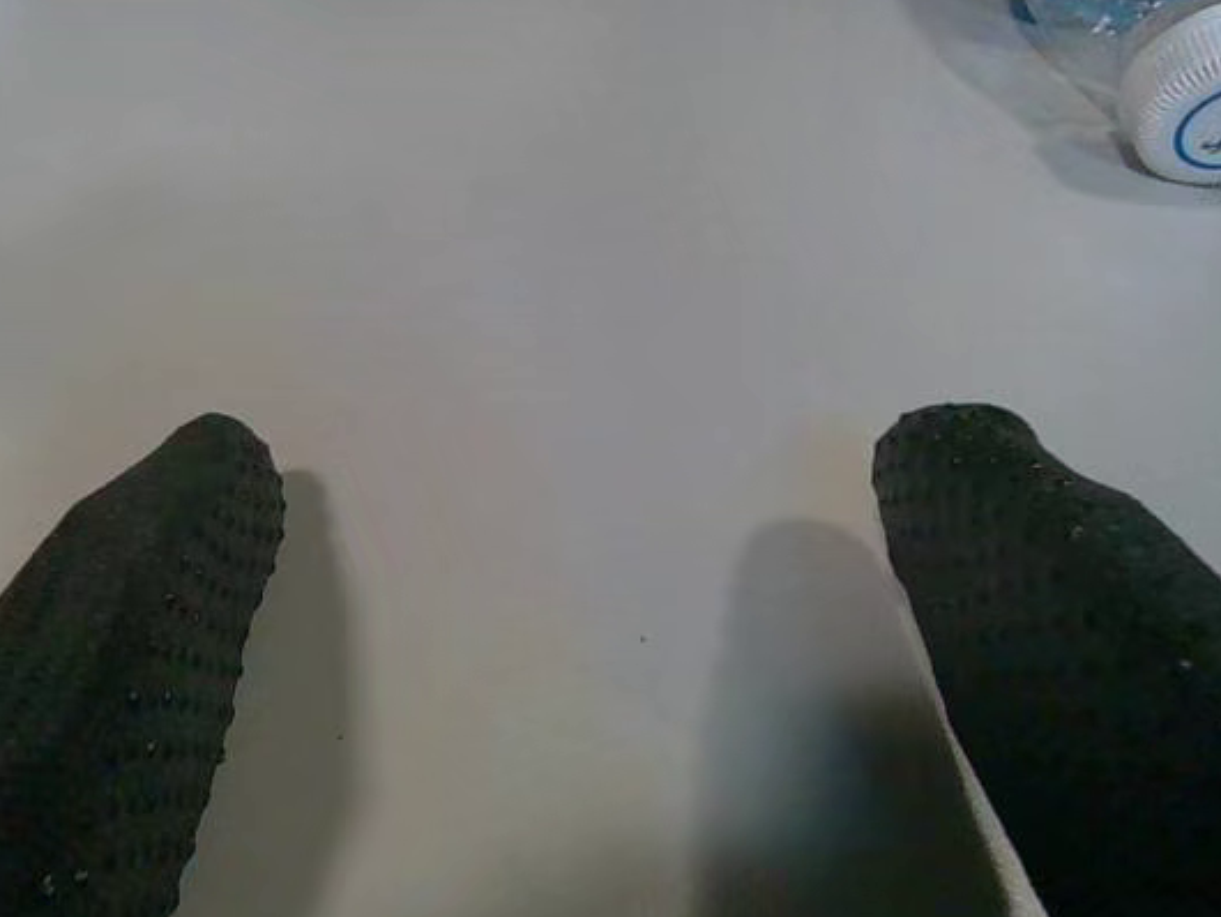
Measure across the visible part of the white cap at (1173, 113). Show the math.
Physical span ≈ 2.6 cm
Edges: (1173, 26), (1173, 178)
Apparent span = 178 − 26 = 152 px
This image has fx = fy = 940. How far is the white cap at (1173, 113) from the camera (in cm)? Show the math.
Distance from the camera = focal length × physical span ÷ apparent span = 940 × 2.6 ÷ 152 = 16.1 cm
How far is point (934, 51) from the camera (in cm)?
19.4
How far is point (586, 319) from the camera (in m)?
0.129
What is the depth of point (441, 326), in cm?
12.6
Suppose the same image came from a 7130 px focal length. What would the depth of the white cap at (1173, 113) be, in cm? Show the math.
Distance from the camera = focal length × physical span ÷ apparent span = 7130 × 2.6 ÷ 152 = 122.0 cm
